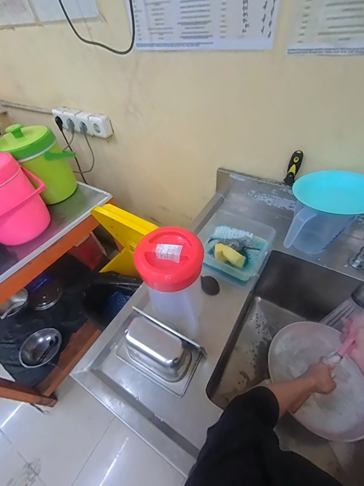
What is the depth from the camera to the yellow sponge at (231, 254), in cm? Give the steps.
Edges: (214, 249), (245, 261)
True size across the line of sight ≈ 8.9 cm
Size in pixels = sqrt((245 - 214)^2 + (261 - 249)^2) = 33 px
Focal length ≈ 220 px
Distance from the camera = focal length * true size / size in pixels = 220 * 8.9 / 33 = 59.3 cm
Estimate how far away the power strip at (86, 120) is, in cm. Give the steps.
Edges: (53, 116), (112, 128)
True size across the line of sight ≈ 27.3 cm
Size in pixels = sqrt((112 - 53)^2 + (128 - 116)^2) = 60 px
Distance from the camera = focal length * true size / size in pixels = 220 * 27.3 / 60 = 100.1 cm
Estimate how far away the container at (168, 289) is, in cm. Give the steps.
Edges: (186, 229), (185, 335)
True size across the line of sight ≈ 23.5 cm
Size in pixels = sqrt((186 - 185)^2 + (335 - 229)^2) = 106 px
Distance from the camera = focal length * true size / size in pixels = 220 * 23.5 / 106 = 48.8 cm
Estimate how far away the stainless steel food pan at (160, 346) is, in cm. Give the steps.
Edges: (124, 331), (194, 373)
True size across the line of sight ≈ 18.1 cm
Size in pixels = sqrt((194 - 124)^2 + (373 - 331)^2) = 82 px
Distance from the camera = focal length * true size / size in pixels = 220 * 18.1 / 82 = 48.6 cm
